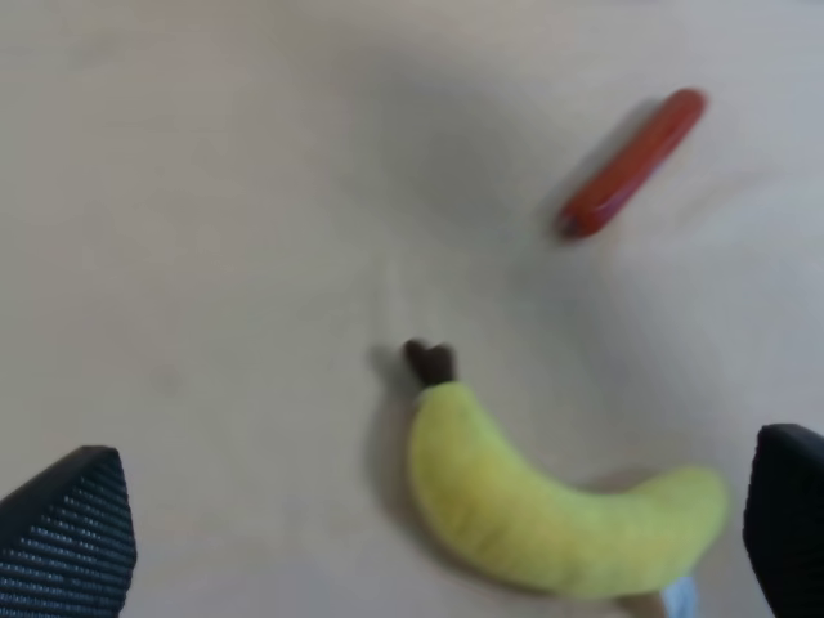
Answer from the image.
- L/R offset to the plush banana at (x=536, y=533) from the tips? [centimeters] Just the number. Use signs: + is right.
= 5.0
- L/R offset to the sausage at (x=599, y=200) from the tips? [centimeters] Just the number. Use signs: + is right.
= 11.3
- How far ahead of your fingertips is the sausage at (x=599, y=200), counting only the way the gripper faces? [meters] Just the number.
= 0.366
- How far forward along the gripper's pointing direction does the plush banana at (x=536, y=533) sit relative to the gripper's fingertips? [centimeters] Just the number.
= 17.3
